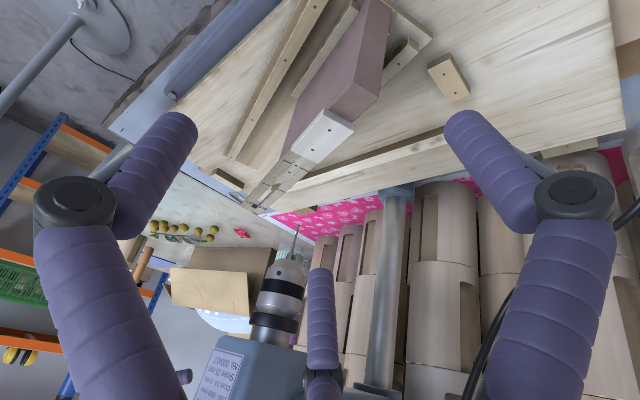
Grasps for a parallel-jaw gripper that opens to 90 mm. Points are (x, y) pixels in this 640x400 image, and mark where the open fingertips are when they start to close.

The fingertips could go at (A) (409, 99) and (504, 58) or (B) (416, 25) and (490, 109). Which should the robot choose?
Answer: A

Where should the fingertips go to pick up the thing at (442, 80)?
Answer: [[421, 89], [481, 62]]

